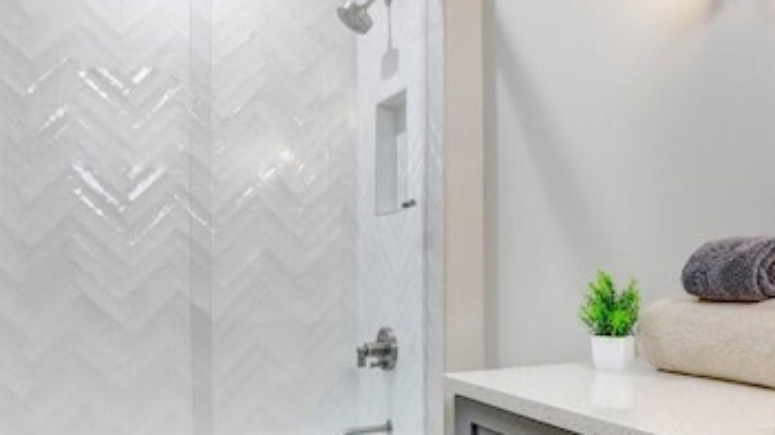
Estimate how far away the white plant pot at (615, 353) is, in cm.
152.3
